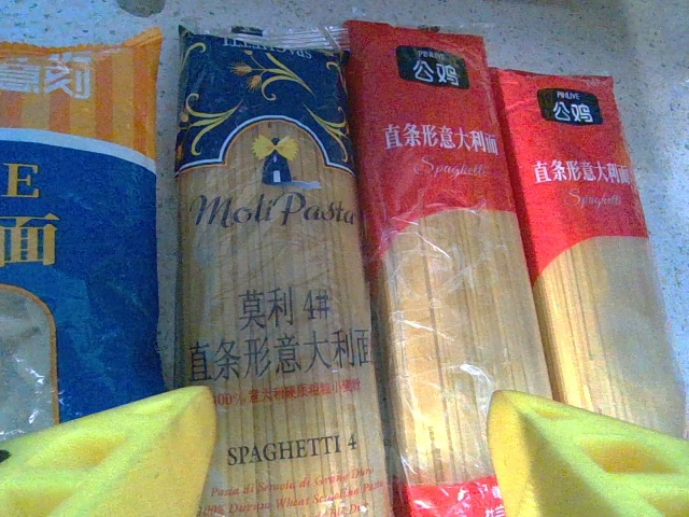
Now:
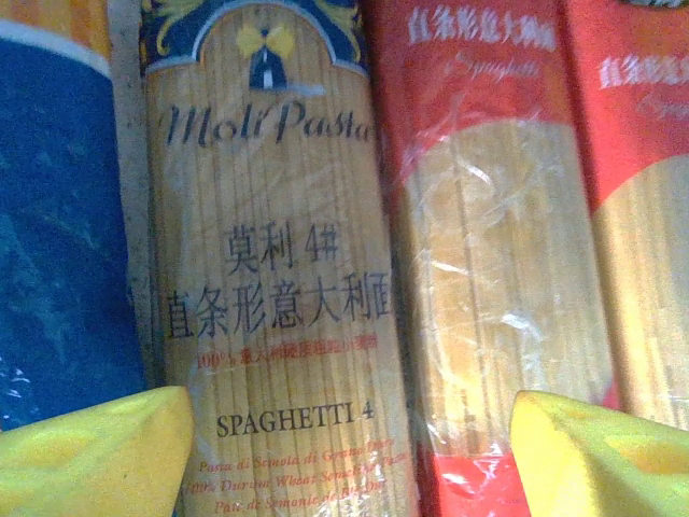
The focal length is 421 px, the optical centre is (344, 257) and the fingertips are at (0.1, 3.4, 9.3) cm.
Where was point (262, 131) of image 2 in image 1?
[271, 216]
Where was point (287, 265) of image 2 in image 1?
[289, 322]
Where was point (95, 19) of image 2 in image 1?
[149, 133]
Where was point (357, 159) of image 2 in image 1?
[345, 238]
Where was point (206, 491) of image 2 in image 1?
[216, 513]
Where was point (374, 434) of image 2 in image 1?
[357, 463]
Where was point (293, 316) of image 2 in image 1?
[293, 363]
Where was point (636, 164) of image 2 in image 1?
[566, 242]
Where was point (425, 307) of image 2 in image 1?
[399, 357]
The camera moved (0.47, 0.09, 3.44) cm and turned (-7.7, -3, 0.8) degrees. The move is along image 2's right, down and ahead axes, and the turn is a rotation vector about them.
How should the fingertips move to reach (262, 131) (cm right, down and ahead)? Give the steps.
Same point in image 1: (271, 216)
Lens distortion: small
With the camera's turn undone = (271, 216) rotated by (7.7, 3, -0.8) degrees = (291, 159)
Shift in x = 291 - 262 = 29 px
Pixels from centre = 291 - 344 = -53 px
Depth = (focal length · move right - pixels from centre · move ahead) / shift = (421 · 0.47 - (-53) · 3.44) / 29 = (197.87 - (-182.32)) / 29 = 380.19 / 29 = 13.1 cm
Right of the camera = (x - centre x) · depth / focal length = (262 - 344) · 13.1 / 421 = -2.6 cm
Down from the camera = (y - centre y) · depth / focal length = (131 - 257) · 13.1 / 421 = -3.9 cm
Offset = (right, down, depth) - fingertips = (-2.6, -3.9, 13.1) - (0.1, 3.4, 9.3) = (-2.7, -7.3, 3.8) cm
Between the fingers? no
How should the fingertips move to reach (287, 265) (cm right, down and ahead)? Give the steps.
Same point in image 1: (289, 322)
Lens distortion: small
With the camera's turn undone = (289, 322) rotated by (7.7, 3, -0.8) degrees = (312, 265)
Shift in x = 312 - 287 = 25 px
Pixels from centre = 312 - 344 = -32 px
Depth = (focal length · move right - pixels from centre · move ahead) / shift = (421 · 0.47 - (-32) · 3.44) / 25 = (197.87 - (-110.08)) / 25 = 307.95 / 25 = 12.3 cm
Right of the camera = (x - centre x) · depth / focal length = (287 - 344) · 12.3 / 421 = -1.7 cm
Down from the camera = (y - centre y) · depth / focal length = (265 - 257) · 12.3 / 421 = 0.2 cm
Offset = (right, down, depth) - fingertips = (-1.7, 0.2, 12.3) - (0.1, 3.4, 9.3) = (-1.8, -3.2, 3.0) cm
Between the fingers? no
